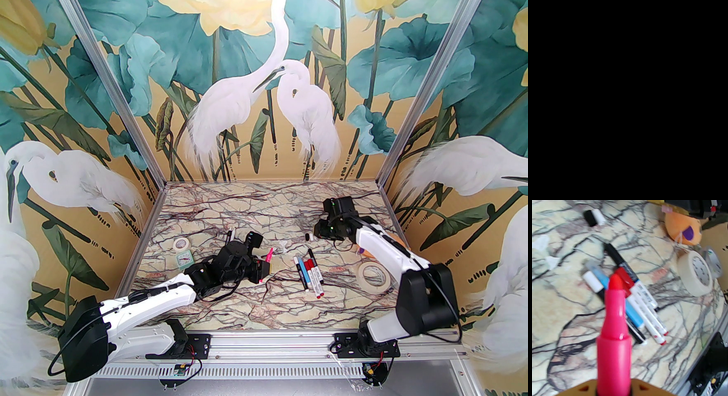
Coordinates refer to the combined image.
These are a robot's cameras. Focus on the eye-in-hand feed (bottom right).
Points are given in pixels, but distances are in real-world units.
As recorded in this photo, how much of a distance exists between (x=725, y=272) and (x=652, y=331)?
18.35 inches

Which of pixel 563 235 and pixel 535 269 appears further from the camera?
pixel 563 235

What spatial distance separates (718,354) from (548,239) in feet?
1.377

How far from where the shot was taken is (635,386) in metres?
0.078

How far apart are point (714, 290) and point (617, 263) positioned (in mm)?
377

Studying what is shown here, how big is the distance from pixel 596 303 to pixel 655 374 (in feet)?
0.525

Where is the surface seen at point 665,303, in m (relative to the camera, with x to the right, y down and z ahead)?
(0.072, 0.011, 0.354)

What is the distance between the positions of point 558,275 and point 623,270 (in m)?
0.106

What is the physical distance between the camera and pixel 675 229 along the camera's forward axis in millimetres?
397

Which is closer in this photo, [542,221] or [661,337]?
[542,221]

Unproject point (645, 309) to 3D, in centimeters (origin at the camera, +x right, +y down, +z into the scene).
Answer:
(2.5, 1.8, 29.4)

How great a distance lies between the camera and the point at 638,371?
0.882 ft

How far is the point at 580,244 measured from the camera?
0.889 ft

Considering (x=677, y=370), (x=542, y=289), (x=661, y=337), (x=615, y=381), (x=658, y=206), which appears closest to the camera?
(x=615, y=381)

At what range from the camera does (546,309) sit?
21.0 cm

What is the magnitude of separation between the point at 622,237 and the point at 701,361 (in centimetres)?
32.4

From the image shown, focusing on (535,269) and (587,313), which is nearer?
(535,269)

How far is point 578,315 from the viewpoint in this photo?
23.6 centimetres

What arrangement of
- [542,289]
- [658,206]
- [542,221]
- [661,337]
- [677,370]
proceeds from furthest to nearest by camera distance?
1. [658,206]
2. [677,370]
3. [661,337]
4. [542,221]
5. [542,289]

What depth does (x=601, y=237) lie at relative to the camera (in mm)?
302

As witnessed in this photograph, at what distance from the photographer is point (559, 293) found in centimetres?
22.8

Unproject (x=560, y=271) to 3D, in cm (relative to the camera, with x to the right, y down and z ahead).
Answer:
(-9.8, -3.7, 23.7)

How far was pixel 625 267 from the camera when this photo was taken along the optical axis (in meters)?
0.296
